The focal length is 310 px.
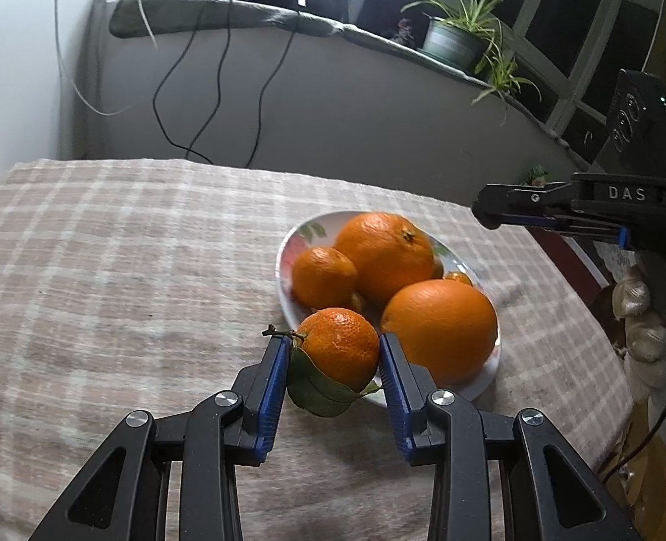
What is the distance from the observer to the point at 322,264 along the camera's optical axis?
171 mm

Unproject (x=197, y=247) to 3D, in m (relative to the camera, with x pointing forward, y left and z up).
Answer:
(0.222, 0.106, 0.018)

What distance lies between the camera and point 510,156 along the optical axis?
29.39 inches

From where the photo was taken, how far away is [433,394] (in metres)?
0.08

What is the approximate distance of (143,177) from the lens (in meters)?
0.26

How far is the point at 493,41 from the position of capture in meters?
0.44

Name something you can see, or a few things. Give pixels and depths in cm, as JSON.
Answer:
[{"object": "pink checked cloth", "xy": [117, 255], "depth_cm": 18.9}, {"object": "small mandarin", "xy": [340, 347], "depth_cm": 10.7}, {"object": "flowered plate", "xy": [290, 241], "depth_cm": 21.0}, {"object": "smaller mandarin", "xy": [322, 277], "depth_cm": 16.9}]

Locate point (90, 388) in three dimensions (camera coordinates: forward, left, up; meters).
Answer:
(0.121, 0.136, -0.067)

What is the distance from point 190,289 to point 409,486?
7.42 inches

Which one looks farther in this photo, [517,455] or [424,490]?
[424,490]

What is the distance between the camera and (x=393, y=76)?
0.52 m

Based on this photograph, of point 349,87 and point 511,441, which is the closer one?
point 511,441

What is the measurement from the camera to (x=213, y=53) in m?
0.40

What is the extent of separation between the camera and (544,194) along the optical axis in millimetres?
137

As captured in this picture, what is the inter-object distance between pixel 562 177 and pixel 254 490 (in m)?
1.24

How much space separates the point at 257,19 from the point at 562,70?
2008 mm

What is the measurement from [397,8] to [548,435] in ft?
4.80

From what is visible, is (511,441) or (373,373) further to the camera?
(373,373)
